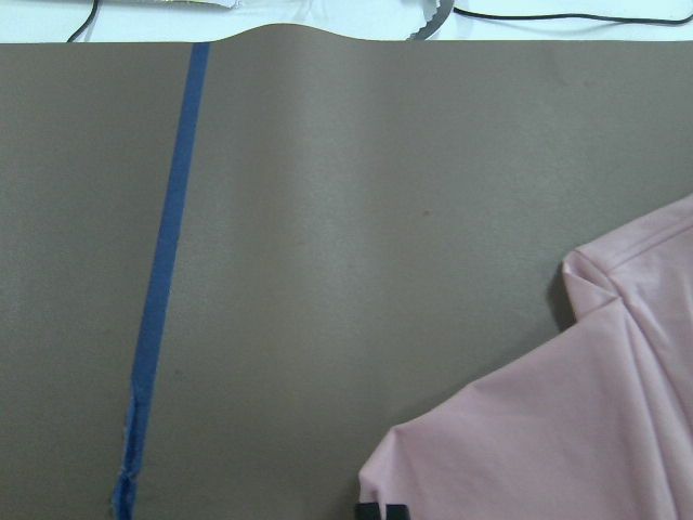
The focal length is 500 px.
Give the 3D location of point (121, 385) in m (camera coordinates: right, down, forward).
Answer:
(-0.091, 0.050, 0.205)

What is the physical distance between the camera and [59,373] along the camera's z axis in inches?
8.14

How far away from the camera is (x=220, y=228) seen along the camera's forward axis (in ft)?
0.778

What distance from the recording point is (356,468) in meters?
0.192

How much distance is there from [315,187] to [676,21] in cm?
42.0

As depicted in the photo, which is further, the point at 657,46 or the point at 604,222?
the point at 657,46

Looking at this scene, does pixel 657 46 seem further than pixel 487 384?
Yes

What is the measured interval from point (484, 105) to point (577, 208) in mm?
75

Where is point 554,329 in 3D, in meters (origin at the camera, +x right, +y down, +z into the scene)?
(0.089, 0.029, 0.216)

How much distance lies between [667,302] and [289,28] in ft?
0.795

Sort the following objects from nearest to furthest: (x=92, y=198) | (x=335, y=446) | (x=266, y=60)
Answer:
(x=335, y=446), (x=92, y=198), (x=266, y=60)

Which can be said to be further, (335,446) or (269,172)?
(269,172)

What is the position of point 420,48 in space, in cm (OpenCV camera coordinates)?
(4.2, -12.4, 29.0)

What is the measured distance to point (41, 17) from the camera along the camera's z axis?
451mm

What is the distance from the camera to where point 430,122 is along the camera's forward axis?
266 mm

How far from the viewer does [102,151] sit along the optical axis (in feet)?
0.842

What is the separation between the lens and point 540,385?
0.206 meters

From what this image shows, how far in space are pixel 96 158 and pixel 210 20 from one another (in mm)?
257

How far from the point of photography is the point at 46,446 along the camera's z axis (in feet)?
0.637

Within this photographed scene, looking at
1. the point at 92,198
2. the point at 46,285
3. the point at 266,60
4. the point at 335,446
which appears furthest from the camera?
the point at 266,60

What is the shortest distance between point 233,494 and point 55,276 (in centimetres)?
12.5

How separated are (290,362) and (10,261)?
0.138m

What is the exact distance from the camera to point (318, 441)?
19.6cm
